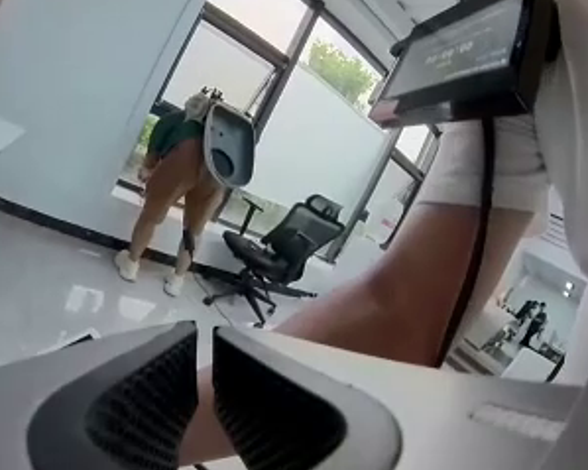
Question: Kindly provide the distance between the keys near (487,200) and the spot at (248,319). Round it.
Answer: No keys in view, so I can't say.

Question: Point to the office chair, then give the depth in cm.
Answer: (280,254), 248 cm

